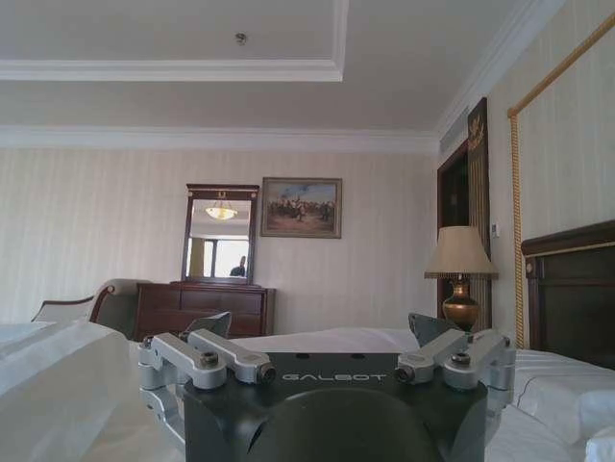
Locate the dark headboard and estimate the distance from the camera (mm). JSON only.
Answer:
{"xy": [572, 290], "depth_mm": 1509}

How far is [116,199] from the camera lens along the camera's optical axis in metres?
3.81

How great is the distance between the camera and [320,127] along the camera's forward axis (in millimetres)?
3693

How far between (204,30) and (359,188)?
192.6 centimetres

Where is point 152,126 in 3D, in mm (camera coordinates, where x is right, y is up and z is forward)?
(-1545, 1091, 3815)

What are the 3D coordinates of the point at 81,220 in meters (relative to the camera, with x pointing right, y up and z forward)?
(-2.266, 0.131, 3.800)

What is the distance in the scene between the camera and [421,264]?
139.56 inches

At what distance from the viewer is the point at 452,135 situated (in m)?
3.27

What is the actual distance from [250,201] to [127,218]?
4.162ft

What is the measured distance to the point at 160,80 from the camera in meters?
2.92

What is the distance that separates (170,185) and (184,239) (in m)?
0.58

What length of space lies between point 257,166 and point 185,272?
1.25 meters

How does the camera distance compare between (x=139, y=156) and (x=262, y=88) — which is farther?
(x=139, y=156)

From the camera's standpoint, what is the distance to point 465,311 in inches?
86.02

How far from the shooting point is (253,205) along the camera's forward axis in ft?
12.10

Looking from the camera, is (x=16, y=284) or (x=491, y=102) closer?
(x=491, y=102)

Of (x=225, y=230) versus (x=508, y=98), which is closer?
(x=508, y=98)

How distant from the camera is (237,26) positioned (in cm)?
245.3
